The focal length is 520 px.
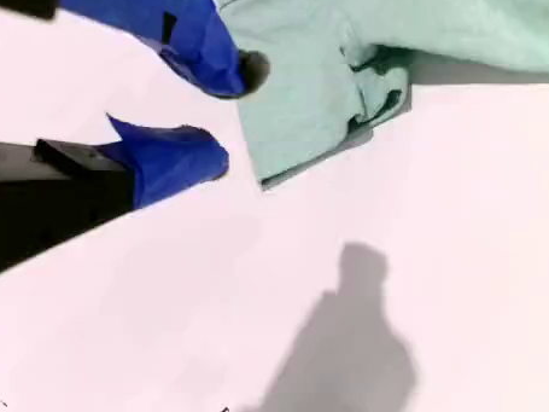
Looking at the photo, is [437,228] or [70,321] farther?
[70,321]

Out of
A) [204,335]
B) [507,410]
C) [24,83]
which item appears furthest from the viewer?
[24,83]

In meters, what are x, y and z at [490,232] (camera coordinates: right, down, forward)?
(0.056, 0.007, 0.138)

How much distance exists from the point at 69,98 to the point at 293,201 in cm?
16.3

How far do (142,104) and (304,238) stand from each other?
0.372 feet

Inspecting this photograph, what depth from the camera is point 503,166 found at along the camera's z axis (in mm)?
138

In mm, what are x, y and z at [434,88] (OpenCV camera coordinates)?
(47, -38, 152)

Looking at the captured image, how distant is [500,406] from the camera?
13.2 cm

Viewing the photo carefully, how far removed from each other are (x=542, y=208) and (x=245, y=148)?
10.1cm

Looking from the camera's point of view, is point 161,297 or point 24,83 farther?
point 24,83

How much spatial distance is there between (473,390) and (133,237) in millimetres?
144

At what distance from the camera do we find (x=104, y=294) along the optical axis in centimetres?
22.7

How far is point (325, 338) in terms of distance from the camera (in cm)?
16.2

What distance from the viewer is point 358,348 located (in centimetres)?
15.5

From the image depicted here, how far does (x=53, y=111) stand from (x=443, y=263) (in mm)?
227

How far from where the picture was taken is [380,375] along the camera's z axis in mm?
150

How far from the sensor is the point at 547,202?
0.431 feet

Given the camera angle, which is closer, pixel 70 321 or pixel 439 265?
pixel 439 265

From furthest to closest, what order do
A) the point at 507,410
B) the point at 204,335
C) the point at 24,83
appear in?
the point at 24,83
the point at 204,335
the point at 507,410

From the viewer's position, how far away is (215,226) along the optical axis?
0.196 m

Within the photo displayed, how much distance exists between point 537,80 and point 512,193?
0.111ft

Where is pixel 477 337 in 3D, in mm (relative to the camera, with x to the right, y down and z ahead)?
(51, 36, 137)

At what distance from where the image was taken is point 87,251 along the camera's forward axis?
0.786 feet
